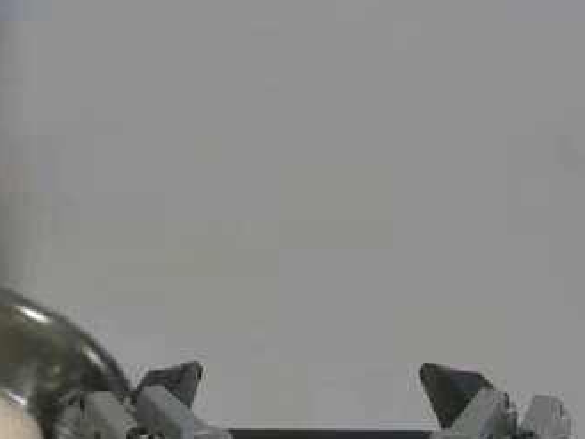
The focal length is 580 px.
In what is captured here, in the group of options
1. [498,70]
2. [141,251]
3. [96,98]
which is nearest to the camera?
[498,70]

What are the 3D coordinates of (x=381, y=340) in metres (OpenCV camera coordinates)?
(0.075, 0.103, 0.493)

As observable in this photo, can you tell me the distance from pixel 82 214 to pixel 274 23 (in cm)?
39.1

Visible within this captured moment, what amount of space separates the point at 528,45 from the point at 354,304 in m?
0.252

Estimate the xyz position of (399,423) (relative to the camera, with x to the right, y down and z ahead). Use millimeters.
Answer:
(87, 168, 473)

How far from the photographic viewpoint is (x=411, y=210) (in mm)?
493

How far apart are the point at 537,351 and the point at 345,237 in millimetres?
190

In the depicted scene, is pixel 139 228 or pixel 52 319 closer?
pixel 52 319

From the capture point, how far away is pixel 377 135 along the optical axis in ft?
1.721

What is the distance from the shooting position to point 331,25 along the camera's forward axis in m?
0.576

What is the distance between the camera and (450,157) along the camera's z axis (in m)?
0.478

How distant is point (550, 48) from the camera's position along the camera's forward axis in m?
0.440

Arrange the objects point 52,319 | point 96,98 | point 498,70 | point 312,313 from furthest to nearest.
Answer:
point 96,98 → point 312,313 → point 498,70 → point 52,319

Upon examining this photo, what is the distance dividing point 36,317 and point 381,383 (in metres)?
0.278

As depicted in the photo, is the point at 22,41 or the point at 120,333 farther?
the point at 22,41

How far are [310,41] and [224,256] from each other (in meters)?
0.240

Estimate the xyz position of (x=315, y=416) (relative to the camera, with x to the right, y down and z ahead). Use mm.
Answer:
(21, 180, 525)

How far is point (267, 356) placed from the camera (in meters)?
0.569

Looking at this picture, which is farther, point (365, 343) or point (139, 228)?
point (139, 228)

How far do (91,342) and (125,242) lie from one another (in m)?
0.360

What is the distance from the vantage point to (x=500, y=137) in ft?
1.487

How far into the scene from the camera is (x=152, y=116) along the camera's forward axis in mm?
744

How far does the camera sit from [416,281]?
48.0 cm
